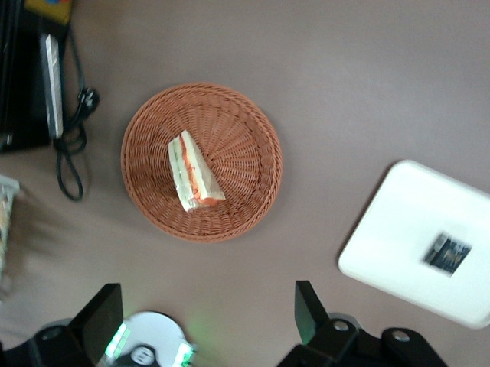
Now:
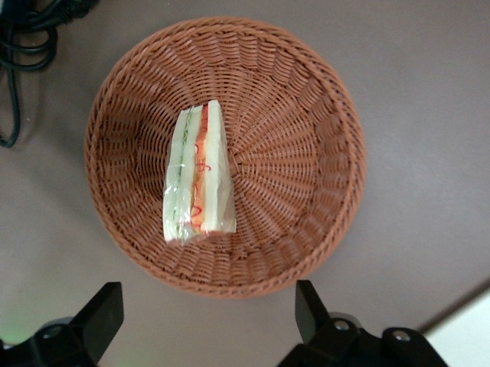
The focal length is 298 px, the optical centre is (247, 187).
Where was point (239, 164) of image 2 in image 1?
[212, 160]
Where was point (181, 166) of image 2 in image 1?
[179, 172]
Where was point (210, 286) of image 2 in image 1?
[222, 233]
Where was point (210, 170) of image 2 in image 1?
[195, 168]
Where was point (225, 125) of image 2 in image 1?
[195, 141]
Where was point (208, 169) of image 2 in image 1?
[194, 168]
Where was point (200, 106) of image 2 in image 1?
[178, 136]
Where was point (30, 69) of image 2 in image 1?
[76, 151]
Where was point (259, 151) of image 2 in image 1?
[219, 149]
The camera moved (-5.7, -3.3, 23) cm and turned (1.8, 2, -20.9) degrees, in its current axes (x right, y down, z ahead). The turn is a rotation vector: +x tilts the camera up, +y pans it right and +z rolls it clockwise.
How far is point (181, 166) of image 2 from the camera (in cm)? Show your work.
Same point in image 1: (179, 172)
Lens distortion: small
Corrected for the turn = (179, 172) rotated by (-1.8, -2, 20.9) degrees = (177, 156)
Shift in y = 156 - 166 = -10 px
Pixels from centre = 156 - 187 = -31 px
Depth = (focal length · move down - pixels from centre · move ahead) / shift = (298 · (-3.3) - (-31) · 23) / (-10) = (-983.4 - (-713)) / (-10) = -270.4 / (-10) = 27.0 cm
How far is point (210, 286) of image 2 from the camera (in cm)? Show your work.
Same point in image 1: (222, 233)
Lens distortion: small
Corrected for the turn = (222, 233) rotated by (-1.8, -2, 20.9) degrees = (195, 229)
Shift in y = 229 - 286 = -57 px
Pixels from centre = 229 - 187 = 42 px
Depth = (focal length · move down - pixels from centre · move ahead) / shift = (298 · (-3.3) - 42 · 23) / (-57) = (-983.4 - 966) / (-57) = -1949.4 / (-57) = 34.2 cm
